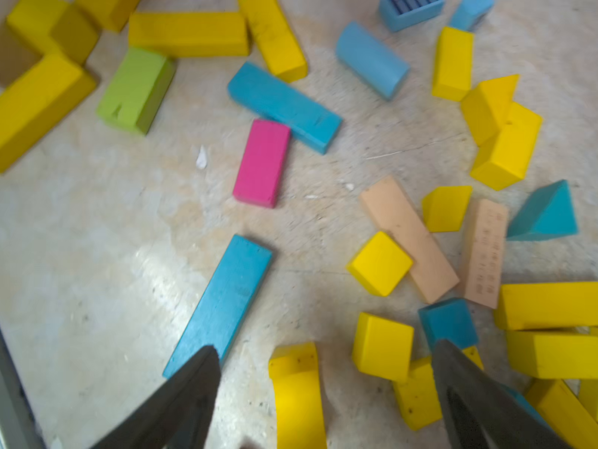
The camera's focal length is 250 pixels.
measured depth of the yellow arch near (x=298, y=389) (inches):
6.1
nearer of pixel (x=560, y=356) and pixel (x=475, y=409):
pixel (x=475, y=409)
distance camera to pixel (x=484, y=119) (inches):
7.7
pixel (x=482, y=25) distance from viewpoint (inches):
9.5
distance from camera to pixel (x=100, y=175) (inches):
8.0
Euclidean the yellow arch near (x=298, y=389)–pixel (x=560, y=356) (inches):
6.8
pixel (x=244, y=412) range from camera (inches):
6.7
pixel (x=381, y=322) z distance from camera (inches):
6.1
